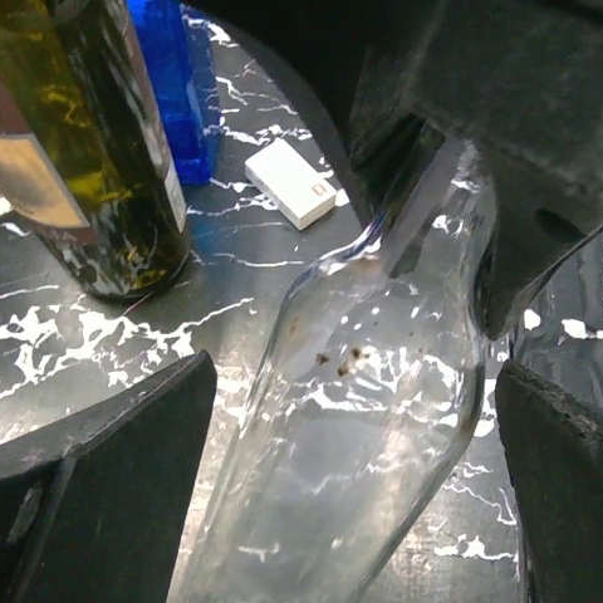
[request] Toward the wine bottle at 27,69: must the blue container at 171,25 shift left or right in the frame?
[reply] Left
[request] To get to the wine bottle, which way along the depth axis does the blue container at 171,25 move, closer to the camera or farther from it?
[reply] Closer
